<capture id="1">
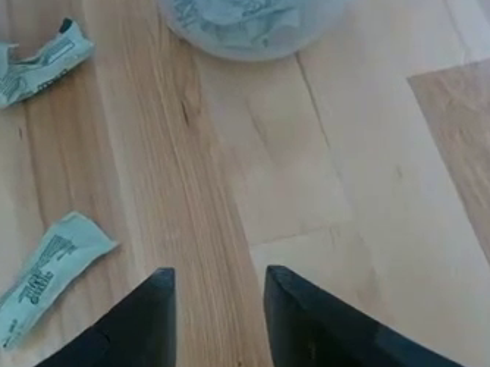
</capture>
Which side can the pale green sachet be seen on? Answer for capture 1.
left
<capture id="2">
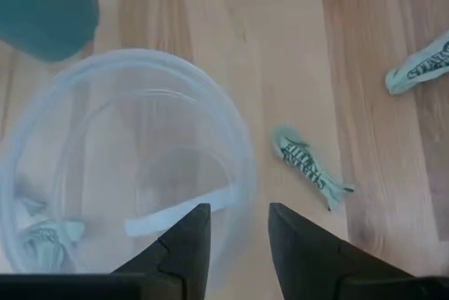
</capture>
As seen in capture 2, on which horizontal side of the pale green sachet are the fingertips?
left
